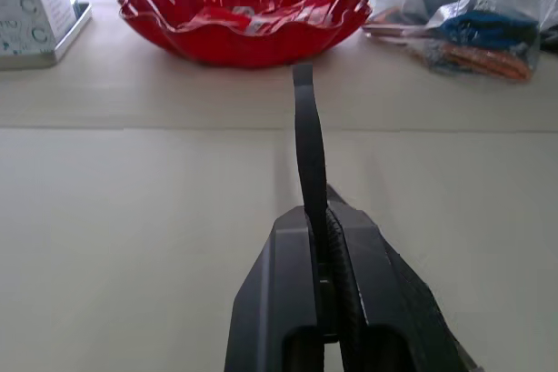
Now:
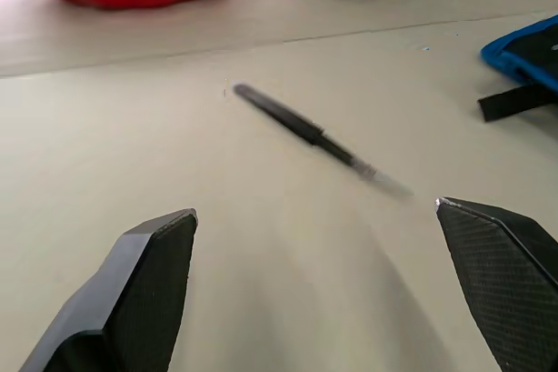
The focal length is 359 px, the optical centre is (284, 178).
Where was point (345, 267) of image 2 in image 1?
out of view
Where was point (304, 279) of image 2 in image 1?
out of view
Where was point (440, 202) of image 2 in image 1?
out of view
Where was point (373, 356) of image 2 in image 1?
out of view
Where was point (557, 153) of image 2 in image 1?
out of view
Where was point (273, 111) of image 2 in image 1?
hidden
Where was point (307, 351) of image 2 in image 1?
out of view
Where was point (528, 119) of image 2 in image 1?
out of view
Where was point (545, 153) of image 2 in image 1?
out of view
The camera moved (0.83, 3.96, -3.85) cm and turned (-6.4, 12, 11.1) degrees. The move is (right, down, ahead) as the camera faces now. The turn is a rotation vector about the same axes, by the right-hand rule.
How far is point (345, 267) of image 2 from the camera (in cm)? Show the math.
Match in image 1: out of view, so can't triangulate
Depth by eye ≈ 13.1 cm
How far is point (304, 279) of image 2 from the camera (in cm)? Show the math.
Match in image 1: out of view, so can't triangulate
Depth by eye ≈ 12.7 cm
